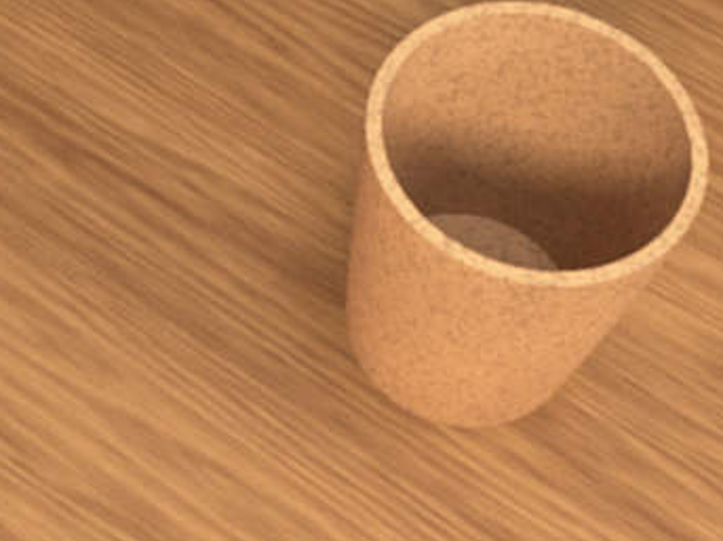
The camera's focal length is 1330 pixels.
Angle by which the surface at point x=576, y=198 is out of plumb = 4°
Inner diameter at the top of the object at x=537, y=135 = 3.4 inches
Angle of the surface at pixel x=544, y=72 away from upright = 2°
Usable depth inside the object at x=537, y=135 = 4.0 inches
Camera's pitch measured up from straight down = 30°
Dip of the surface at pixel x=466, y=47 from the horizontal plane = 88°
